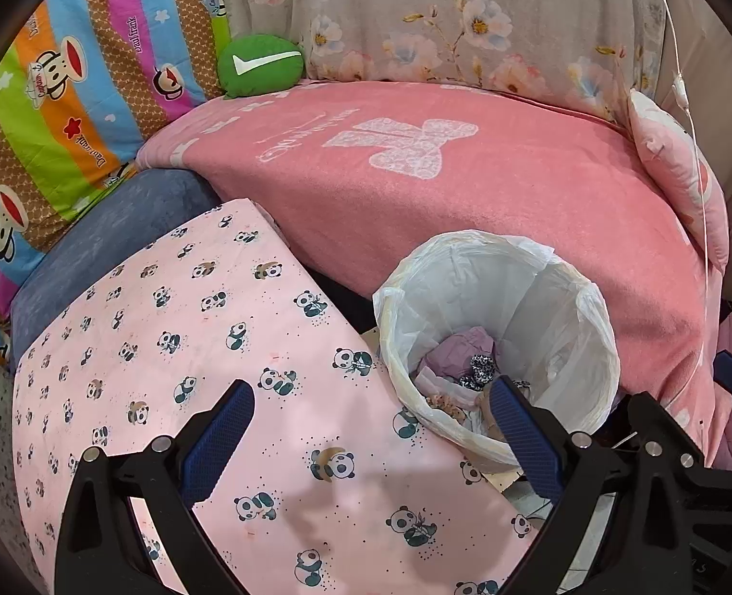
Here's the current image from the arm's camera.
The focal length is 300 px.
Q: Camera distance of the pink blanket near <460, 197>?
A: It's roughly 334 millimetres from the lens.
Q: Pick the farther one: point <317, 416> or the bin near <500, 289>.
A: It's the bin near <500, 289>.
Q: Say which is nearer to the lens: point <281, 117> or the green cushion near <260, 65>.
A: Point <281, 117>, it seems.
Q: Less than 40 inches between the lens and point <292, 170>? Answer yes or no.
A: yes
